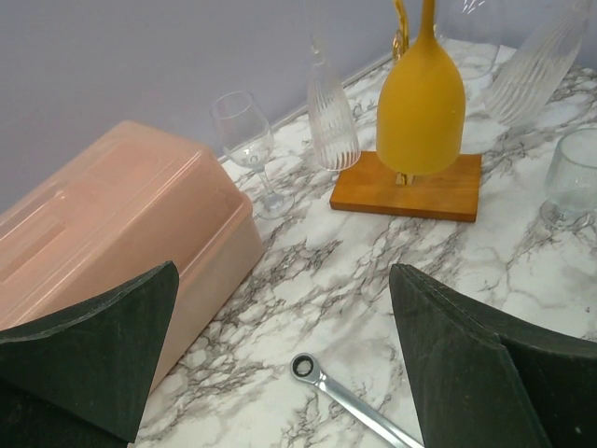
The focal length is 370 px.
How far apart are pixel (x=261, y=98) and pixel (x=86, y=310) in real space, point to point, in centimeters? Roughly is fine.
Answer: approximately 70 centimeters
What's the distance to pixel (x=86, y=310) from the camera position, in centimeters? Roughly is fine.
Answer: approximately 10 centimeters
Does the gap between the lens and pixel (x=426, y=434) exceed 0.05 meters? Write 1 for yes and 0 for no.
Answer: 1
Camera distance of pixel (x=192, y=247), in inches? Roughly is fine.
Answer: approximately 17 inches
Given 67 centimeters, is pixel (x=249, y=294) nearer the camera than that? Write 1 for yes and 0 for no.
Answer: 1
